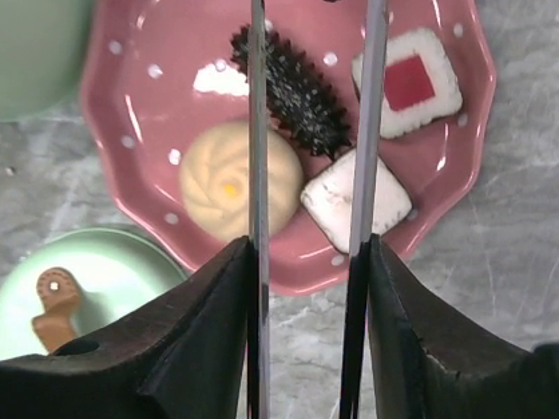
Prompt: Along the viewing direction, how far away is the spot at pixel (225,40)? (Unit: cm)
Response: That's 26.1 cm.

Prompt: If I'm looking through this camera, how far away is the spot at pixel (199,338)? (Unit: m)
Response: I'd say 0.090 m.

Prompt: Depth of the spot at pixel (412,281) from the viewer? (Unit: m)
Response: The spot at pixel (412,281) sits about 0.107 m away.

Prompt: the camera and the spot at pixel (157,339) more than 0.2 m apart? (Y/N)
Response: N

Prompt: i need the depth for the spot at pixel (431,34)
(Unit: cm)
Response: Around 22.3 cm.

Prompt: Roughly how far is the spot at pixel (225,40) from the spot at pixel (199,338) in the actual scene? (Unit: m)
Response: That's roughly 0.201 m.

